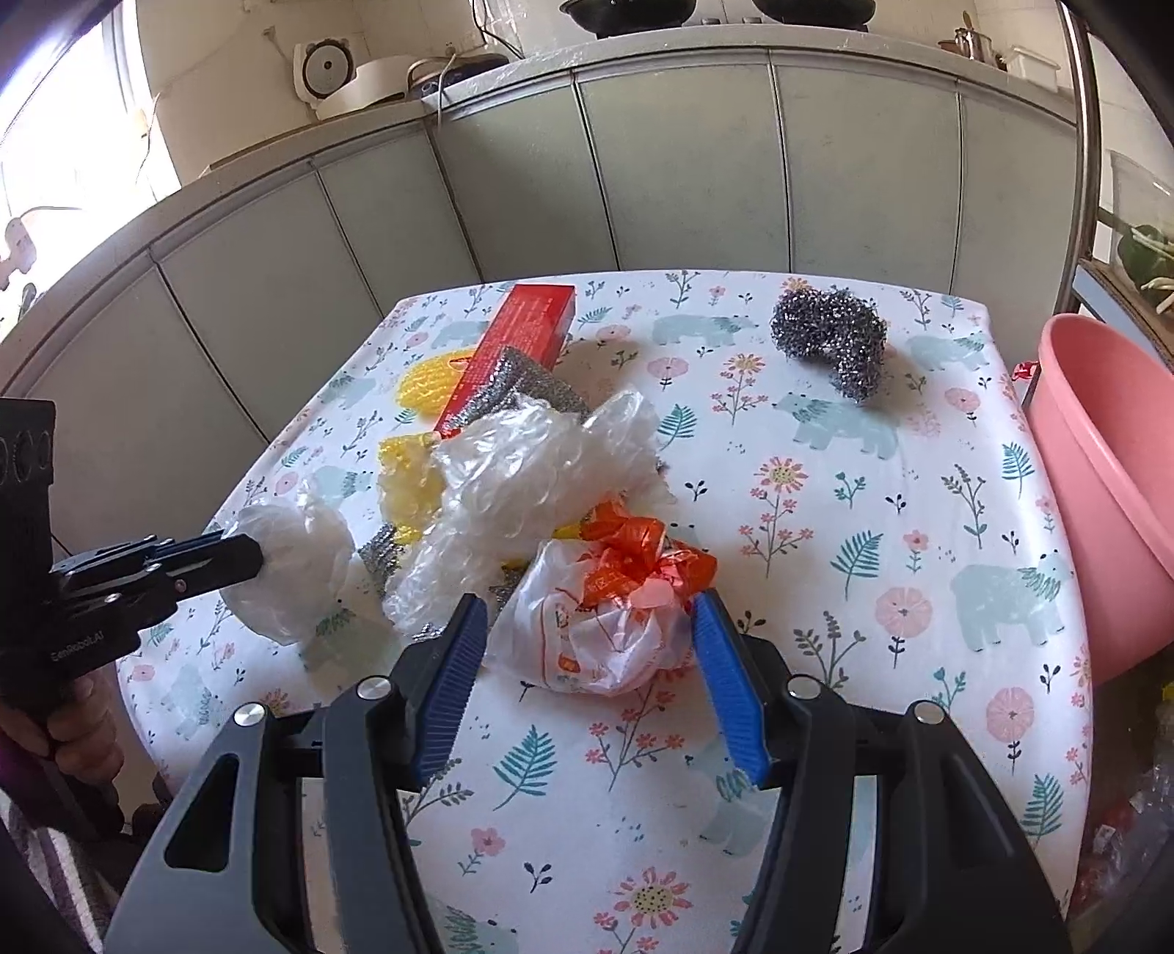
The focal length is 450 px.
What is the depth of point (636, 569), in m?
0.127
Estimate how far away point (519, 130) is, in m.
0.758
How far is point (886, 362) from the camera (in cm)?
21.5
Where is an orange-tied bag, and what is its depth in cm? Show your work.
Pixel: (596, 614)
Edges: (532, 564), (684, 657)
Size in the image = √((684 − 532)² + (657 − 564)²) = 178 px
Real size ≈ 5.1 cm
Depth = focal length × real size ÷ size in the image = 450 × 5.1 ÷ 178 = 12.9 cm
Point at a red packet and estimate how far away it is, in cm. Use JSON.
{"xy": [532, 323], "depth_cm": 24.3}
